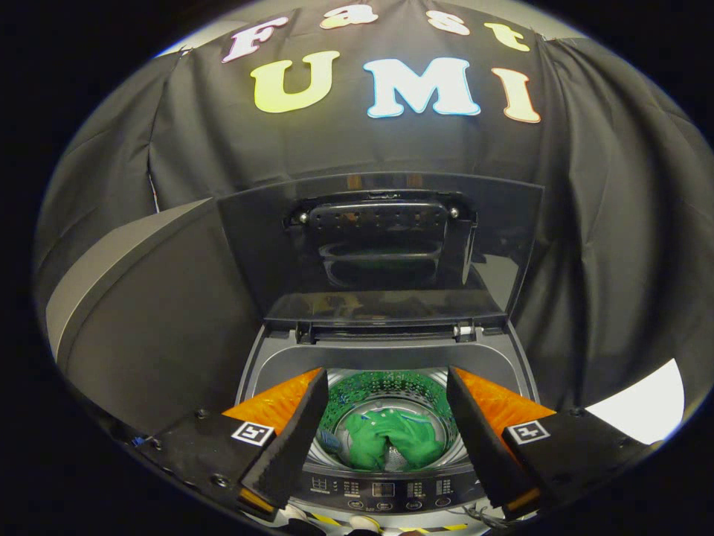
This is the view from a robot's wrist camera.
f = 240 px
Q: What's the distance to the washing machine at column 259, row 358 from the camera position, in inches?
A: 11.8 inches
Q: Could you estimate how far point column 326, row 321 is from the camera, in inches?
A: 12.7 inches
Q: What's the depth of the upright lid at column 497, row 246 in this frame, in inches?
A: 9.3 inches
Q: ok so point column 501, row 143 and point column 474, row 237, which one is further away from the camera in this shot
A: Point column 501, row 143
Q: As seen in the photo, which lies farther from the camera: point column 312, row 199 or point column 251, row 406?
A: Point column 312, row 199
